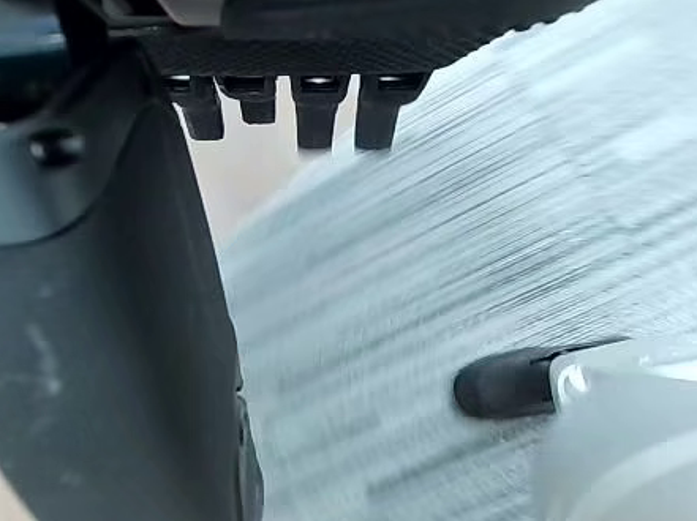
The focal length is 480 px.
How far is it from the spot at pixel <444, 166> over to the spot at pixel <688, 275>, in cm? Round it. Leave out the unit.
28
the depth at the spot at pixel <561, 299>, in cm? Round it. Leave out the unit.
57
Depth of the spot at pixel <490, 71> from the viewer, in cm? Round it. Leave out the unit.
64
